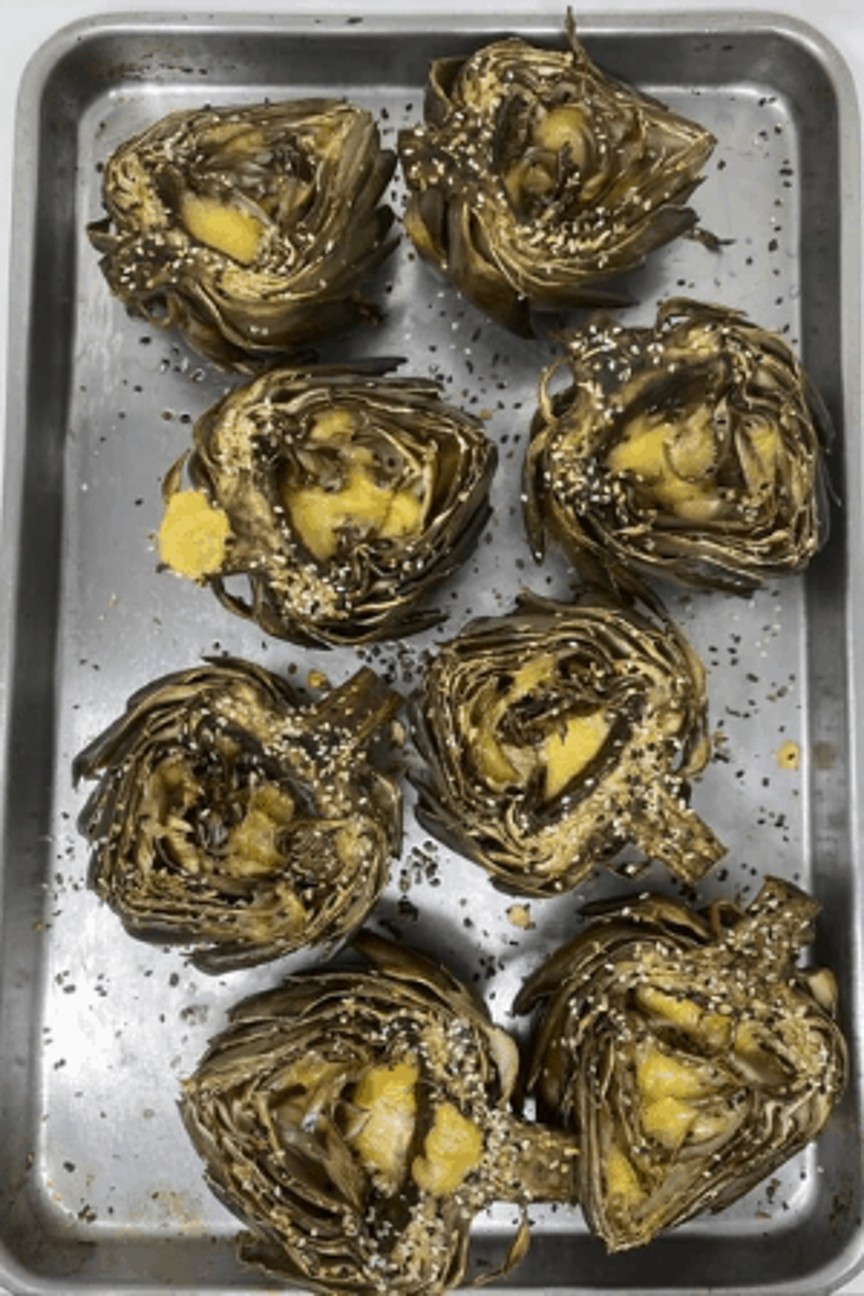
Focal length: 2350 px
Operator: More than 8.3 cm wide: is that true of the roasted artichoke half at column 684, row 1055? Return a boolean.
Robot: true
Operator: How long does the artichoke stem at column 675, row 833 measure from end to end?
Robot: Roughly 3.6 cm.
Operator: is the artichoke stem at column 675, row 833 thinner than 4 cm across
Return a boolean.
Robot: true
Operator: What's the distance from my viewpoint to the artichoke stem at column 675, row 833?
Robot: 85.8 cm or so.
